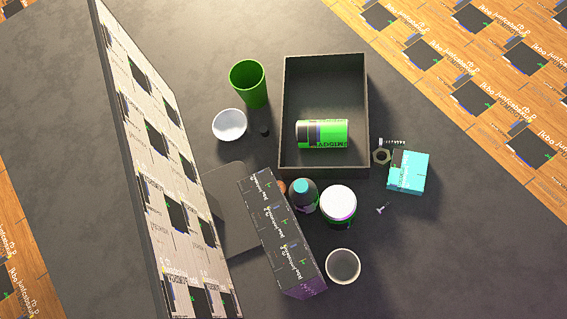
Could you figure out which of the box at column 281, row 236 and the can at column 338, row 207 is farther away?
The can.

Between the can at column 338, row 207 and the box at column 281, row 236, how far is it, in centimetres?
~21.5 centimeters.

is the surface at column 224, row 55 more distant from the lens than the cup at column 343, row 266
Yes.

